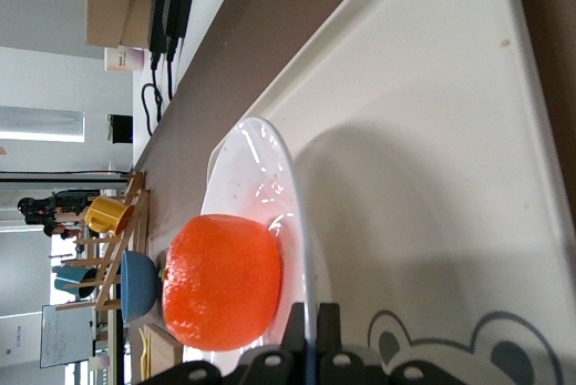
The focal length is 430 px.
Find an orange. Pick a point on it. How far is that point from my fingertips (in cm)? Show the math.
Where the fingertips would meet: pixel (319, 330), depth ≈ 16.4 cm
Orange: pixel (223, 271), depth ≈ 21.2 cm
Ahead = object depth - fingertip depth = 21.2 - 16.4 = 4.8 cm
Right of the fingertips ≈ -5.1 cm
Down from the fingertips ≈ -1.2 cm
Straight-line distance = √(ahead² + right² + down²) = √(4.8² + (-5.1)² + (-1.2)²) = 7.1 cm
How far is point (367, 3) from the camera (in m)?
0.213
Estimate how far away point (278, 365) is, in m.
0.116
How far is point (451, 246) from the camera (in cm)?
16.9
